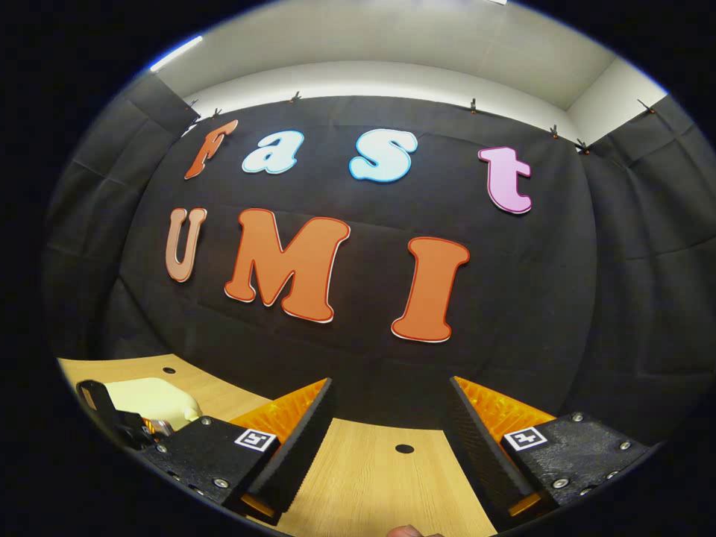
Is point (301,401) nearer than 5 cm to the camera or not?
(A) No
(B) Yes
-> (A) No
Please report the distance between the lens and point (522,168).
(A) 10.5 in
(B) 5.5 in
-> (A) 10.5 in
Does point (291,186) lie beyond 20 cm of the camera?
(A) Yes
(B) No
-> (A) Yes
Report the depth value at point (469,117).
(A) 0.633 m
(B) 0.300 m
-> (B) 0.300 m
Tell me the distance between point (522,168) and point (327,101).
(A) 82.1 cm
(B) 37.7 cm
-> (B) 37.7 cm
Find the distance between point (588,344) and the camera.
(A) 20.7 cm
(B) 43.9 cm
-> (A) 20.7 cm
